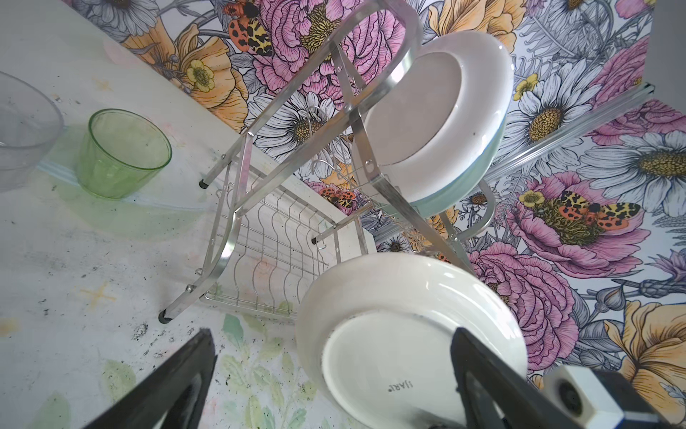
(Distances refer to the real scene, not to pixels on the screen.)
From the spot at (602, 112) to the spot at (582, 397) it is 0.940 m.
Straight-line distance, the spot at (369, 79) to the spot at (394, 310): 0.568 m.
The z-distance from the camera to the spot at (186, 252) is 0.375 m.
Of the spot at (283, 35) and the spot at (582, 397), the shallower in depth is the spot at (582, 397).
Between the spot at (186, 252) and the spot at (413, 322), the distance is 0.350 m.
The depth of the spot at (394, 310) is 0.178 m.
